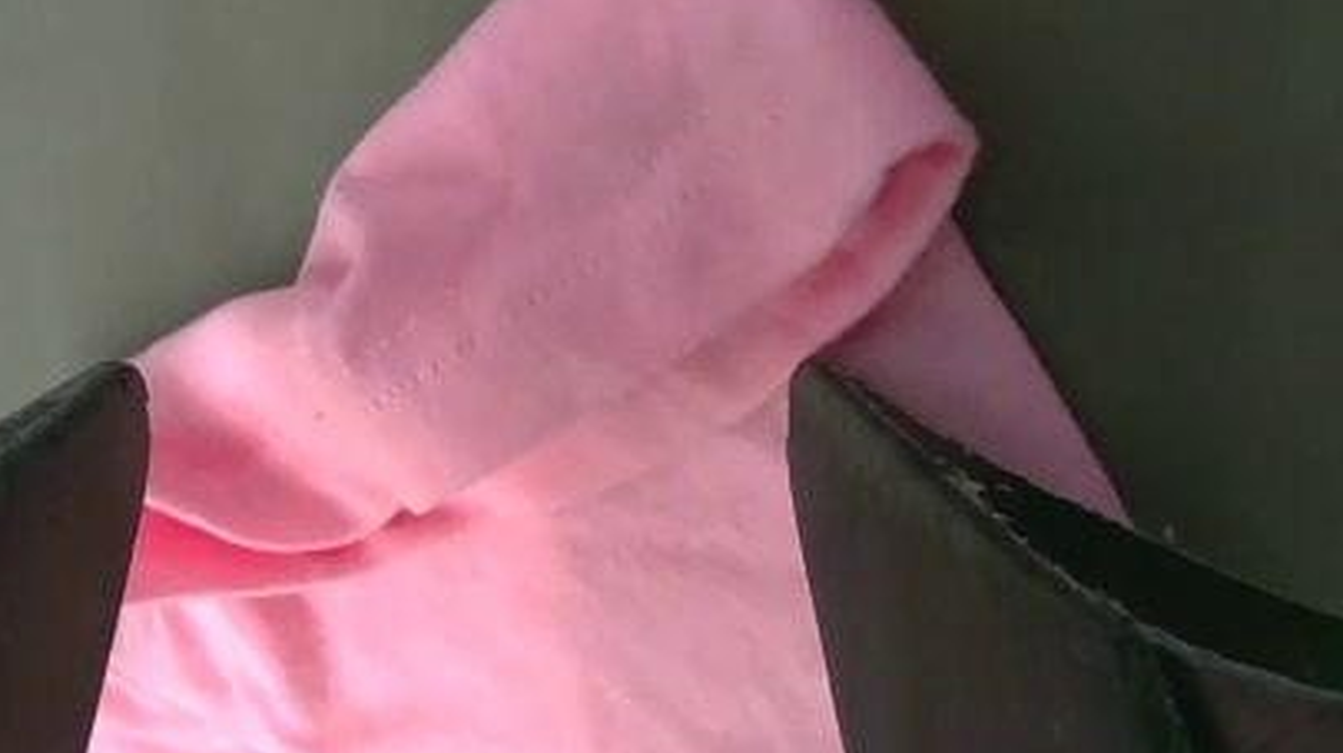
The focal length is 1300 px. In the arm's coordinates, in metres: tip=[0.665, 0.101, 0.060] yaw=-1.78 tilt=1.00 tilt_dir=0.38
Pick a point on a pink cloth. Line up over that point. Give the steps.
Pink cloth: at (465, 714)
Where the gripper would land: (567, 358)
Offset right in the image ≈ -0.025 m
Offset up in the image ≈ -0.060 m
Image right, in the arm's axes = (cos(yaw), sin(yaw)) = (cos(-1.78), sin(-1.78)) = (-0.208, -0.978)
Image up, in the arm's axes = (-sin(yaw), cos(yaw)) = (0.978, -0.208)
Move = offset right * image right + offset up * image up = -0.025 * (-0.208, -0.978) + (-0.060) * (0.978, -0.208) = (-0.053, 0.037) m
New position = tip + move = (0.665, 0.101) + (-0.053, 0.037) = (0.612, 0.138) m
Distance to move = sqrt((-0.053)^2 + 0.037^2) = 0.065 m
Lined up to begin with (within 0.02 m)? 0.065 >= 0.02, so no
